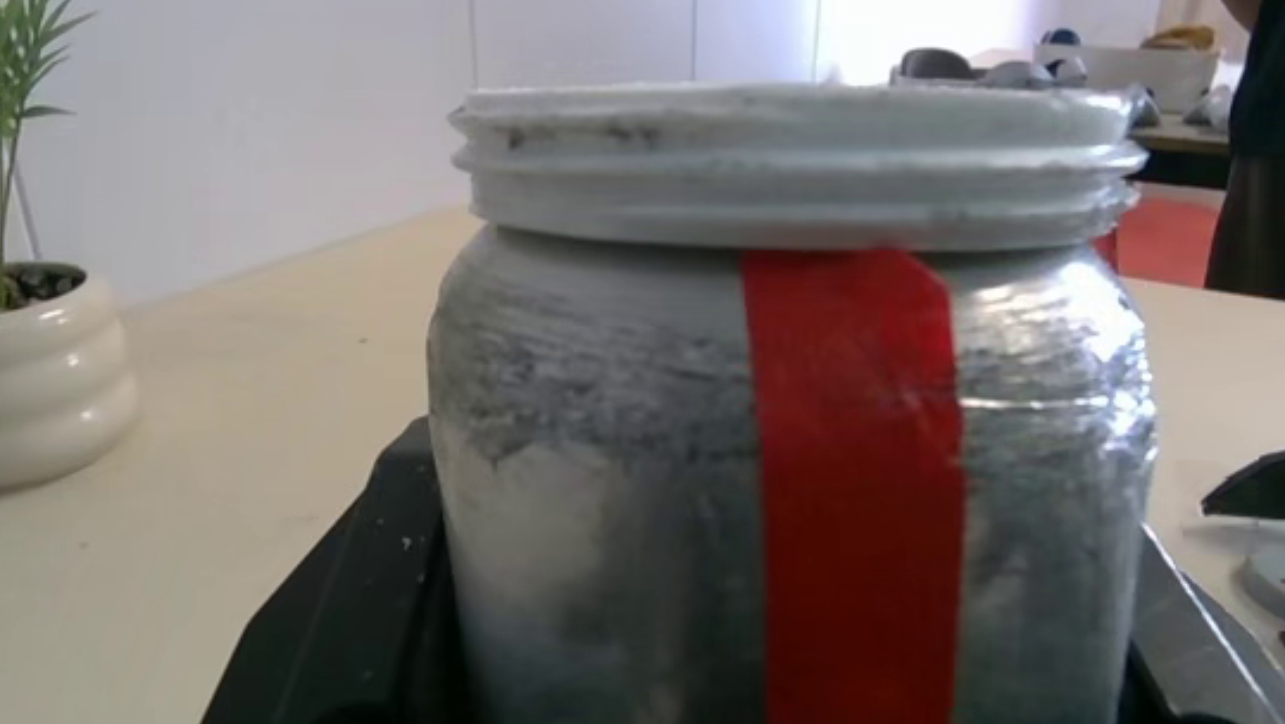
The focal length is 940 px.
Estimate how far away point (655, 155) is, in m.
0.057
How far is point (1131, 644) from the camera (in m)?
0.063
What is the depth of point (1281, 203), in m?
0.937
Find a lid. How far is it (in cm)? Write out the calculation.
Pixel: (748, 184)
Opposite edges: (458, 166), (1141, 166)
Apparent span = 1141 − 458 = 683 px
Real span ≈ 4.5 cm
Distance = focal length × real span ÷ apparent span = 940 × 4.5 ÷ 683 = 6.2 cm
